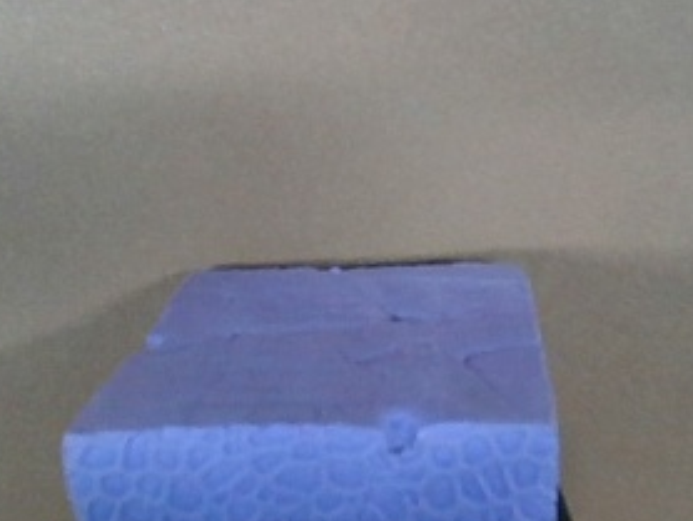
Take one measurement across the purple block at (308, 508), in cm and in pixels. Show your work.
Real size ≈ 5.8 cm
Endpoints: (76, 508), (554, 508)
Size in pixels = 554 − 76 = 478 px
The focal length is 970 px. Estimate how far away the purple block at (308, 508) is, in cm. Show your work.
Depth = focal length × real size / size in pixels = 970 × 5.8 / 478 = 11.8 cm
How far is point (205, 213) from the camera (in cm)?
17.1
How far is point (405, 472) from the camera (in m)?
0.11
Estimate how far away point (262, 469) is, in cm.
11.4
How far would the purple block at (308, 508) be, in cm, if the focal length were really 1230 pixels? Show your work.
Depth = focal length × real size / size in pixels = 1230 × 5.8 / 478 = 14.9 cm
